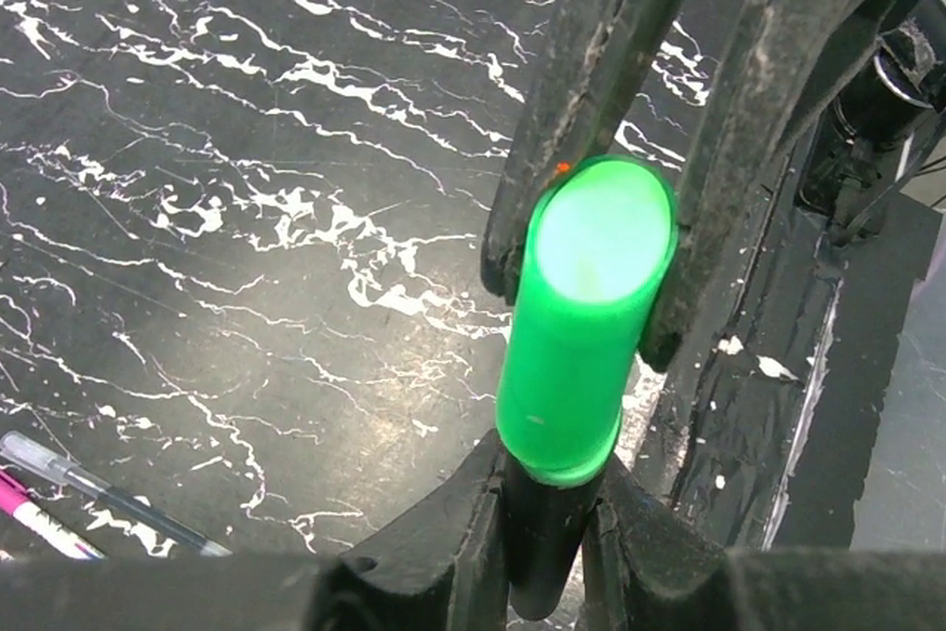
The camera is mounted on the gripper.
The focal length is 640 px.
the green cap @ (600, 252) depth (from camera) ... 0.07 meters.
